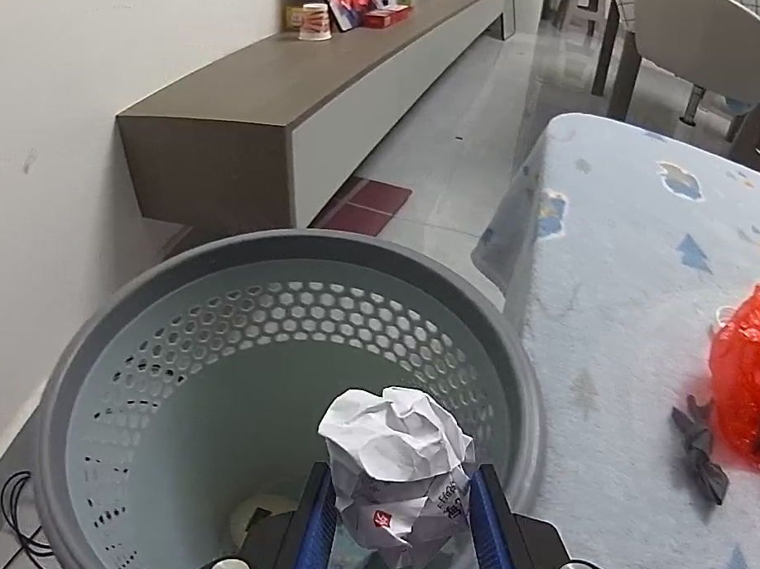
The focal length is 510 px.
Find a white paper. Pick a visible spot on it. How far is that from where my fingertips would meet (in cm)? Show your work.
Where the fingertips would meet: pixel (403, 482), depth ≈ 13.1 cm
White paper: pixel (401, 459), depth ≈ 10.4 cm
Forward = object depth - fingertip depth = 10.4 - 13.1 = -2.7 cm
Right of the fingertips ≈ 0.0 cm
Down from the fingertips ≈ -1.2 cm
Straight-line distance = √(forward² + right² + down²) = √((-2.7)² + 0.0² + (-1.2)²) = 3.0 cm
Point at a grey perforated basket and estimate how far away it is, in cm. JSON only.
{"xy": [185, 403], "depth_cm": 34.6}
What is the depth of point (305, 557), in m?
0.086
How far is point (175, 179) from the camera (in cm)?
71.8
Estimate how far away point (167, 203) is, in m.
0.755
